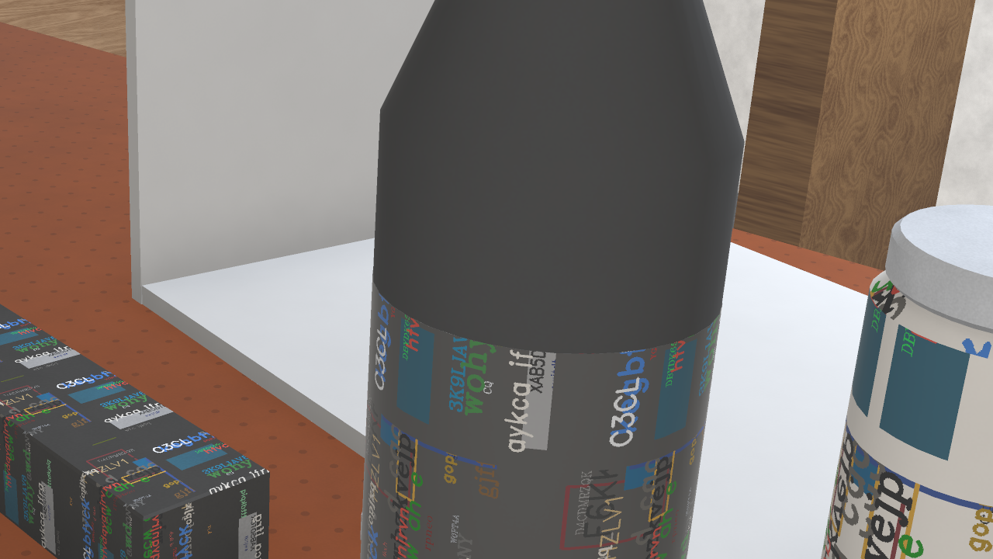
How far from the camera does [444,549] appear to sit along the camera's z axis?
0.295m

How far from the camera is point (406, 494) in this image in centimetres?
29.8

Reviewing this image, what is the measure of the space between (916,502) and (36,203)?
1.802 ft

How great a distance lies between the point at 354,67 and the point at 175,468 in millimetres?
305

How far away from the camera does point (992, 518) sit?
37.9cm

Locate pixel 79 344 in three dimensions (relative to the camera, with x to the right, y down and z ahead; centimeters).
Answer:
(-18.1, 2.8, 61.6)

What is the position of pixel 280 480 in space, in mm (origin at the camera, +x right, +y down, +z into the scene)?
(-79, 74, 519)

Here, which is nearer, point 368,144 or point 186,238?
point 186,238

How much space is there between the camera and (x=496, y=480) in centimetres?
28.5

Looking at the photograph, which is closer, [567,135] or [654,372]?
[567,135]

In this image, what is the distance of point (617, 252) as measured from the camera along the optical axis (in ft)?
0.879

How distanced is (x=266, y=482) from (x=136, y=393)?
0.234ft

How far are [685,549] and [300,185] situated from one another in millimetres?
420

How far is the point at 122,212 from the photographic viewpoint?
77.9 centimetres

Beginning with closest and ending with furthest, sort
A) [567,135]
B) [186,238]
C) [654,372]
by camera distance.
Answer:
1. [567,135]
2. [654,372]
3. [186,238]

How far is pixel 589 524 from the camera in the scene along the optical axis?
289mm

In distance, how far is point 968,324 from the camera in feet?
1.216

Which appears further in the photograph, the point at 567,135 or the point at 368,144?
the point at 368,144

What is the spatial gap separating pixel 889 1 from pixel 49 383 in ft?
4.518

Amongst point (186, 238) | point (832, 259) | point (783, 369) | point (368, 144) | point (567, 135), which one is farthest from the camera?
point (832, 259)

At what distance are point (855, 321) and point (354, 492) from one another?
11.24 inches

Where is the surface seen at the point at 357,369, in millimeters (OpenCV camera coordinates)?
(-58, 38, 590)

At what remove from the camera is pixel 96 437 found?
457 millimetres
